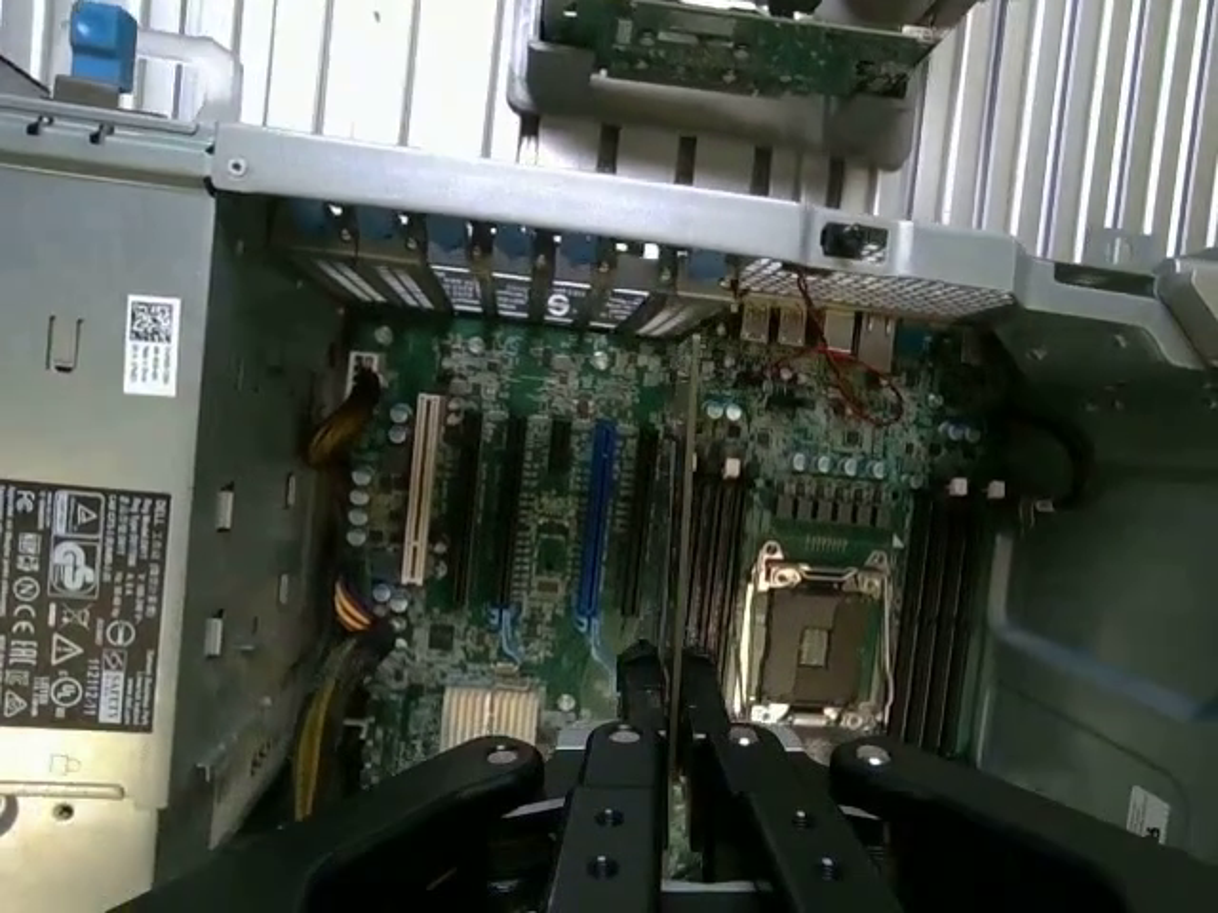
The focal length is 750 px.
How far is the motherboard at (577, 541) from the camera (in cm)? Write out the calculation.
True span ≈ 27.7 cm
Edges: (340, 549), (907, 532)
Span in the image = √((907 − 340)² + (549 − 532)²) = 567 px
Distance from the camera = focal length × true span ÷ span in the image = 750 × 27.7 ÷ 567 = 36.6 cm
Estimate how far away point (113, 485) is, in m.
0.194
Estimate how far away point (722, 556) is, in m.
0.365
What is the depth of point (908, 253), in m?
0.215
